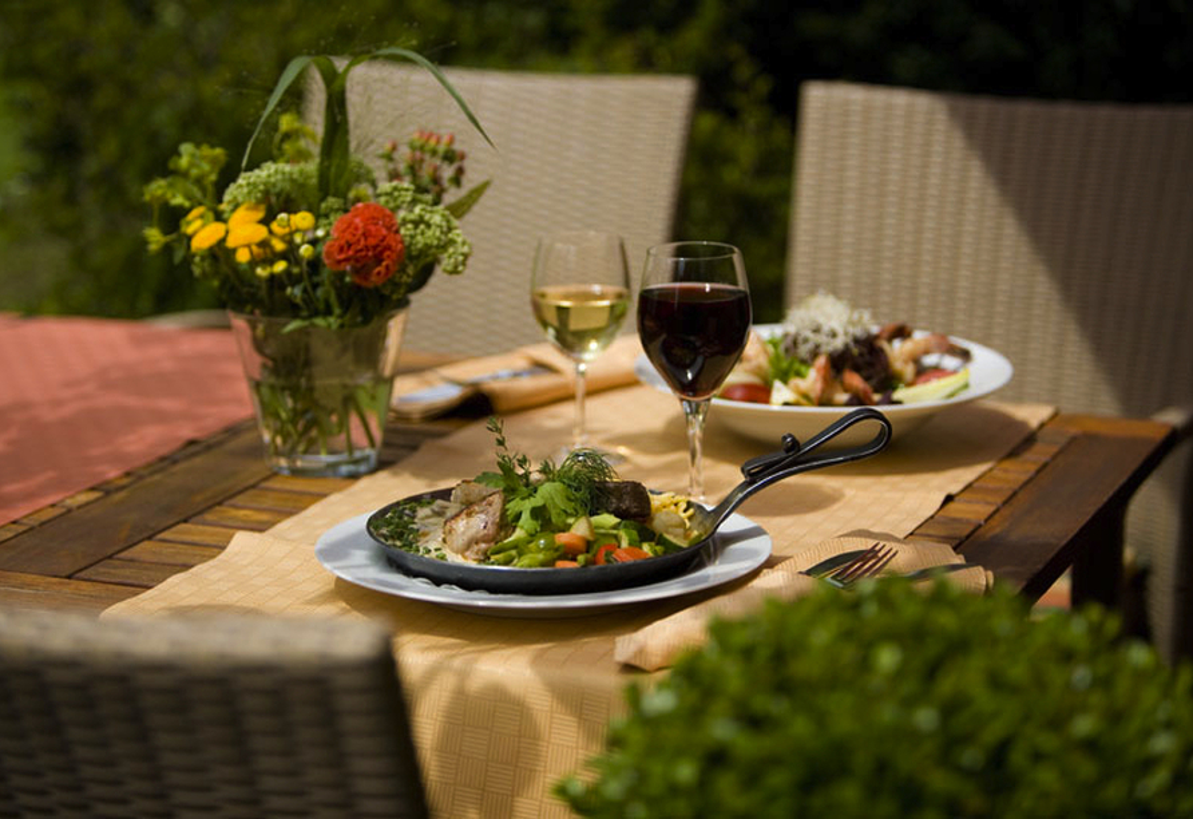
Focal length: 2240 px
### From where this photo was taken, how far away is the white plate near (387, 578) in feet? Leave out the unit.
4.6

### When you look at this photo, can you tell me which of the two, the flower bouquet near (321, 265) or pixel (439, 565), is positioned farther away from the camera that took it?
flower bouquet near (321, 265)

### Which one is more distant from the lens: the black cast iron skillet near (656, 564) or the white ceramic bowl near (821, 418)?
white ceramic bowl

